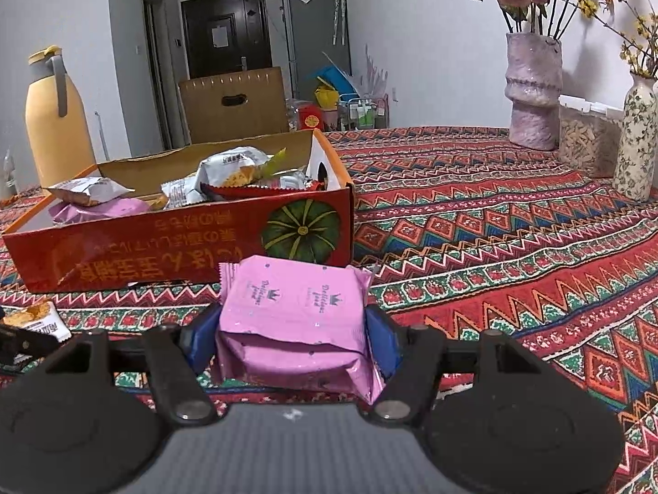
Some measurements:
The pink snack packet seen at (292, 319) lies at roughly 12.4 centimetres from the camera.
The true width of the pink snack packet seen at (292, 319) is 5.5 centimetres.
